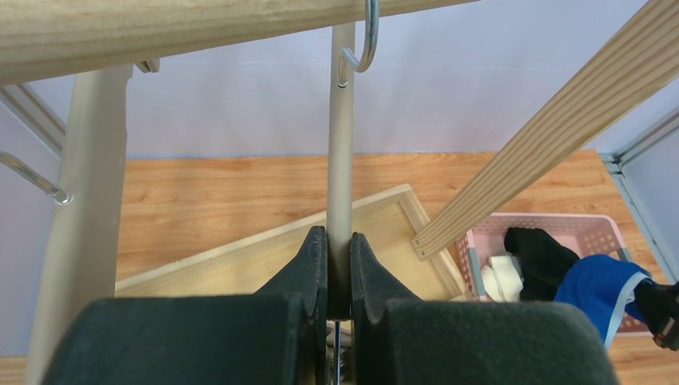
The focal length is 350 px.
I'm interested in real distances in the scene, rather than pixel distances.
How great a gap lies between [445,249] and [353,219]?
0.175 meters

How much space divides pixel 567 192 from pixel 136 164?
901 millimetres

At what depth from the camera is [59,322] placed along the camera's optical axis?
11.2cm

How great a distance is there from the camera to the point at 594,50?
21.93 inches

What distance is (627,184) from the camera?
2.702 feet

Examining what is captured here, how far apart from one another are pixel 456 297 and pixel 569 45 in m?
0.441

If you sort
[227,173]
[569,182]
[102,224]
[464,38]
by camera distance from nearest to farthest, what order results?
[102,224] → [464,38] → [227,173] → [569,182]

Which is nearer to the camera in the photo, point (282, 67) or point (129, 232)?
point (282, 67)

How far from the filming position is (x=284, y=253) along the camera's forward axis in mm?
610

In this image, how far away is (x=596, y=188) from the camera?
0.768m

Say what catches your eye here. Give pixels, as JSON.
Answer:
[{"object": "bare hanger", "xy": [340, 160]}, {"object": "wooden rail", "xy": [160, 24]}]

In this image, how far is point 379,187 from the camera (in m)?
0.706

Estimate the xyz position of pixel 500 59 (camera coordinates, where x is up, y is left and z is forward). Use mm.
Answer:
(220, -250, 554)

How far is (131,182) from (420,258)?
1.831ft

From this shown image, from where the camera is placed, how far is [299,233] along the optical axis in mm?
604

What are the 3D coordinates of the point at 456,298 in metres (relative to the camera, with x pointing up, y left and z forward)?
(-0.168, -0.181, 0.566)

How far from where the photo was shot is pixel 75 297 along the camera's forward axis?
0.382ft

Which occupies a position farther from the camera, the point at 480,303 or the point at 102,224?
the point at 102,224
